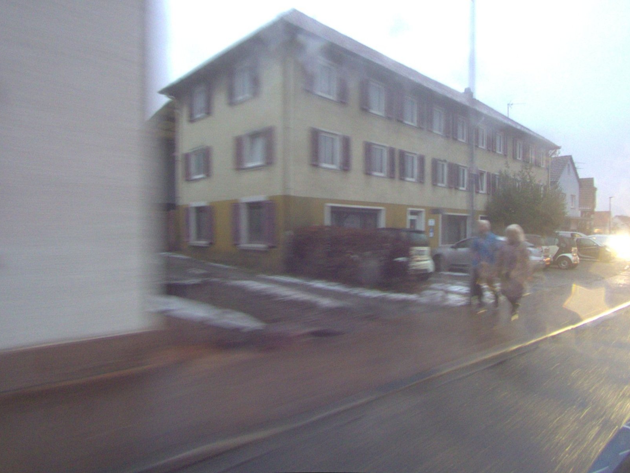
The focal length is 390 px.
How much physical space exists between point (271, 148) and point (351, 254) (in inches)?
184

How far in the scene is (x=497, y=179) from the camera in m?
22.6

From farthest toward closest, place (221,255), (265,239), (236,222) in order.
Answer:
1. (221,255)
2. (236,222)
3. (265,239)

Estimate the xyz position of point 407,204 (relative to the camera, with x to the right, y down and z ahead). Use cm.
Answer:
(398, -133, 1678)

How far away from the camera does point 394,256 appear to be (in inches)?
371

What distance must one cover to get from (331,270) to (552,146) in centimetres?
2591

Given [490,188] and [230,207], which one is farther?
[490,188]

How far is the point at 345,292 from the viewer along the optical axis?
30.6 ft

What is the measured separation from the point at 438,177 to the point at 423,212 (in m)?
1.93

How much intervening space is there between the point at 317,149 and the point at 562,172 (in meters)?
31.8

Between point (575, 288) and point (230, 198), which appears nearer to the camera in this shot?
point (575, 288)

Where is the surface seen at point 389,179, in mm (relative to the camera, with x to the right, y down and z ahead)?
(3050, -2239, 15988)

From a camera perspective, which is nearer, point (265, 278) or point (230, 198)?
point (265, 278)

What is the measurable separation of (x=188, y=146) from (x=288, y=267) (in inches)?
320

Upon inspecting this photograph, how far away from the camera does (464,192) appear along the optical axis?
20.1 meters

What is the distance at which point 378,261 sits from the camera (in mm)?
9582

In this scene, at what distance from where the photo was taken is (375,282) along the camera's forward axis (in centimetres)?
965

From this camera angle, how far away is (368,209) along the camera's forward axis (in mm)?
15384

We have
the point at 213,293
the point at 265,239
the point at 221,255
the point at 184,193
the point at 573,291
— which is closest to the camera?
the point at 213,293

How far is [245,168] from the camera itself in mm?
13960

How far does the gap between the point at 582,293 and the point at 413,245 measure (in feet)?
15.7

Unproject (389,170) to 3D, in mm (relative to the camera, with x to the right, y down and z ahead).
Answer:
(3052, -2620, 15983)

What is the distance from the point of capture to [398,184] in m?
16.4
